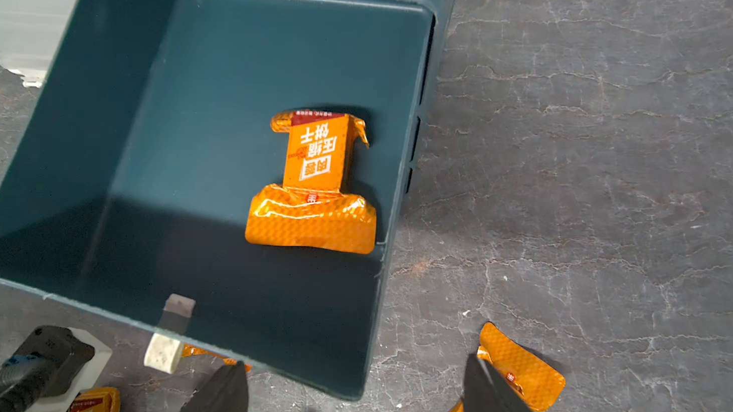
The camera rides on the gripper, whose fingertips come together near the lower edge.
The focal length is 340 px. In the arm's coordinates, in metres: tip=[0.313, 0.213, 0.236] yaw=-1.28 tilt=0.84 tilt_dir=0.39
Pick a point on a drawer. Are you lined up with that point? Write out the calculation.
Drawer: at (209, 118)
Spot straight below the gripper: (364, 377)
Error right in the image ≈ -0.098 m
Error up in the image ≈ 0.134 m
Image right, in the arm's axes = (cos(yaw), sin(yaw)) = (cos(-1.28), sin(-1.28)) = (0.287, -0.958)
Image up, in the arm's axes = (-sin(yaw), cos(yaw)) = (0.958, 0.287)
Move = error right · image right + error up · image up = -0.098 · (0.287, -0.958) + 0.134 · (0.958, 0.287) = (0.100, 0.132) m
Goal = tip + move = (0.313, 0.213) + (0.100, 0.132) = (0.413, 0.345) m
Length of the move = √(0.100² + 0.132²) = 0.166 m
Lined up (within 0.02 m)? 0.166 ≥ 0.02, so no
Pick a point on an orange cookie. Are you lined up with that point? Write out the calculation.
Orange cookie: at (314, 185)
Spot straight below the gripper: (364, 377)
Error right in the image ≈ -0.026 m
Error up in the image ≈ 0.083 m
Image right, in the arm's axes = (cos(yaw), sin(yaw)) = (cos(-1.28), sin(-1.28)) = (0.287, -0.958)
Image up, in the arm's axes = (-sin(yaw), cos(yaw)) = (0.958, 0.287)
Move = error right · image right + error up · image up = -0.026 · (0.287, -0.958) + 0.083 · (0.958, 0.287) = (0.072, 0.049) m
Goal = tip + move = (0.313, 0.213) + (0.072, 0.049) = (0.385, 0.262) m
Length of the move = √(0.072² + 0.049²) = 0.087 m
Lined up (within 0.02 m)? 0.087 ≥ 0.02, so no
